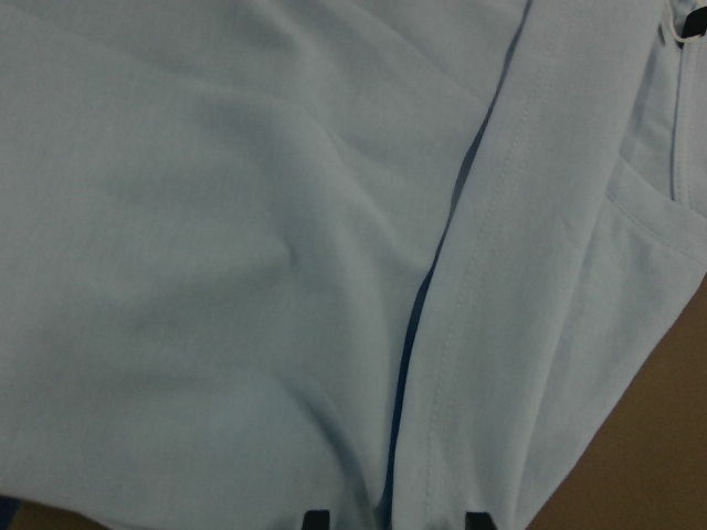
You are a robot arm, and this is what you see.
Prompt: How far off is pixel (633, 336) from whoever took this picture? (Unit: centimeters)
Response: 20.0 cm from the camera.

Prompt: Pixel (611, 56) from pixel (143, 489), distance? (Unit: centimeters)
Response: Estimated: 23.3 cm.

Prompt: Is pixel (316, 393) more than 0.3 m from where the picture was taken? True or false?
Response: False

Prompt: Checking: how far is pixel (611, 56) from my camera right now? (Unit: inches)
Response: Roughly 8.1 in from the viewpoint.

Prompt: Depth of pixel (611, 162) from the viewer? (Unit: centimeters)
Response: 20.4 cm or so.

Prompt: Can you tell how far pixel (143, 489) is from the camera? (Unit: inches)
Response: It's 6.1 in away.

